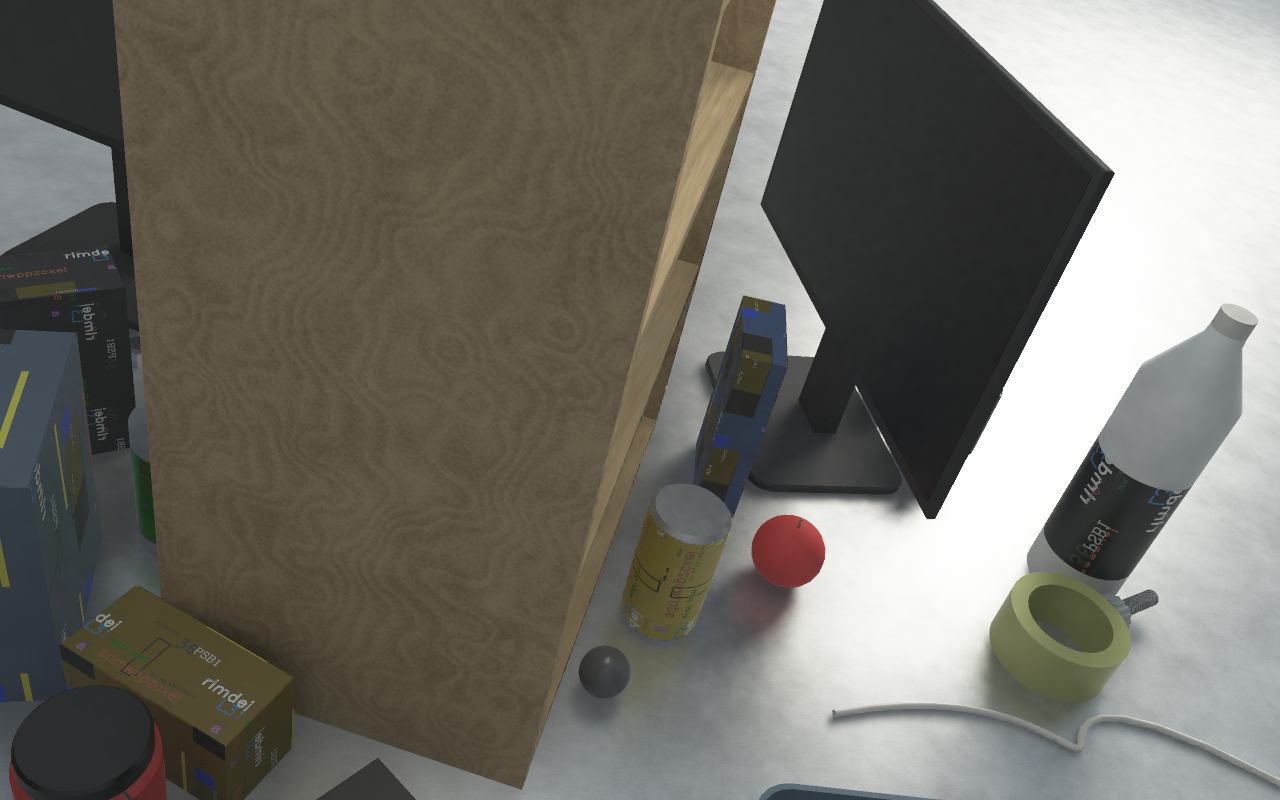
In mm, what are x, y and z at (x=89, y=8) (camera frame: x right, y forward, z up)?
(-492, 986, 350)

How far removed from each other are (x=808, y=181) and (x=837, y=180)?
0.072 meters

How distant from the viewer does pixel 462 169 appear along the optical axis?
1.664 feet

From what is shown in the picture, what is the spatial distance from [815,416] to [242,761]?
0.664 meters

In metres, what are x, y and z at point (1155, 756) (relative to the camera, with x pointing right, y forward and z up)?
(0.430, 0.921, -0.297)

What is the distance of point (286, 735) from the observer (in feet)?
2.441

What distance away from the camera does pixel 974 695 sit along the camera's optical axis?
93.1 centimetres

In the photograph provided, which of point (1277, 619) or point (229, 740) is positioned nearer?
point (229, 740)

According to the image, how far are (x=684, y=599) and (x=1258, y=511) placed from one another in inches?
29.45

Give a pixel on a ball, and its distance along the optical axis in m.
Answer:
(604,672), 0.825 m

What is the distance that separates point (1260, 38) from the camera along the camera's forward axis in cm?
299.2

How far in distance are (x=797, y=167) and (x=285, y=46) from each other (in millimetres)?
790

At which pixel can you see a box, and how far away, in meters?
[189, 692], 0.691 meters

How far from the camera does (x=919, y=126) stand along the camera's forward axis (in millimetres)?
954

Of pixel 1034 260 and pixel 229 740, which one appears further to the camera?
pixel 1034 260

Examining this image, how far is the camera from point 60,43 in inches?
40.09

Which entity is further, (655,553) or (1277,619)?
(1277,619)

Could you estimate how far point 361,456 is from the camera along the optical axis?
0.625 meters

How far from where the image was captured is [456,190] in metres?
0.514
